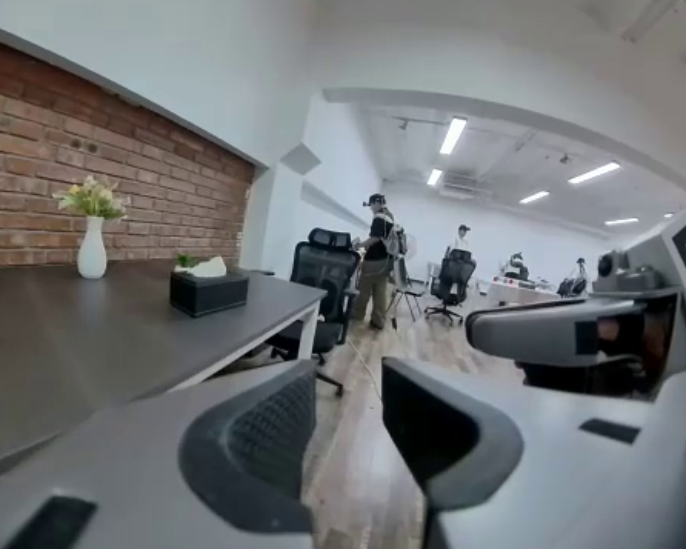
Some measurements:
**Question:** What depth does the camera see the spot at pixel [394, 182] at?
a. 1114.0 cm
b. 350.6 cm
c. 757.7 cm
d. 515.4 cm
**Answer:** d

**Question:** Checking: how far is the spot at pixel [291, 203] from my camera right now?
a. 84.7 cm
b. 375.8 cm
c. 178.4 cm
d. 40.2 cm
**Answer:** c

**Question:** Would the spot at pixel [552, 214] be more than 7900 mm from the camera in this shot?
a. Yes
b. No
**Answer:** b

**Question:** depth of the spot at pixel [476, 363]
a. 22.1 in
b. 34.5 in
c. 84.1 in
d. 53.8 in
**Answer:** c

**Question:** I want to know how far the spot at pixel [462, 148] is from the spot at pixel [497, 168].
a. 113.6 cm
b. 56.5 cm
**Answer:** a

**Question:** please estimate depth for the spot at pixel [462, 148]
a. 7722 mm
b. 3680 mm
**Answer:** b

